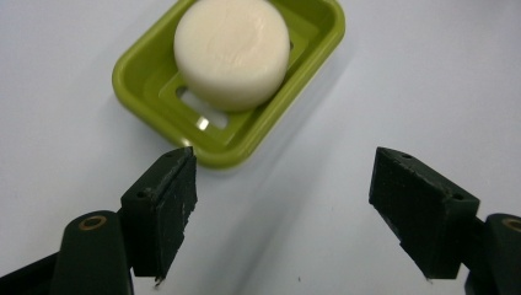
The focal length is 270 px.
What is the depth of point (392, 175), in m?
0.085
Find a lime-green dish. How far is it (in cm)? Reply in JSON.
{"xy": [146, 80], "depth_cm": 16.8}
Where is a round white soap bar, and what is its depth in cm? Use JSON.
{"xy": [232, 36], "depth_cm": 14.6}
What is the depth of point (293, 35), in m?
0.187
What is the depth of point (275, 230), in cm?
16.4
